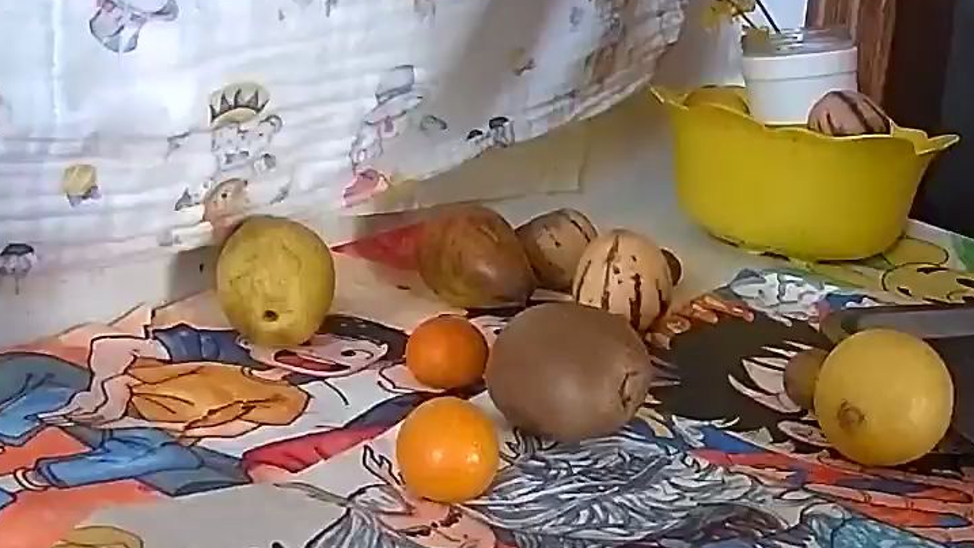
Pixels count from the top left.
1. To carry something from the white jar over to the brown kiwi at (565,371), which direction in the camera image does the arm travel, right or left?
A: right
B: left
B
2. Reading the image from right to left, which do you come to first, the brown kiwi or the white jar?
A: the white jar
B: the brown kiwi
A
3. First claim: the brown kiwi is nearer the camera than the white jar. Second claim: the white jar is nearer the camera than the brown kiwi. Which is true, the first claim or the second claim?
A: the first claim
B: the second claim
A
4. Is it correct to say that the brown kiwi sits farther from the camera than the white jar?
A: yes
B: no
B
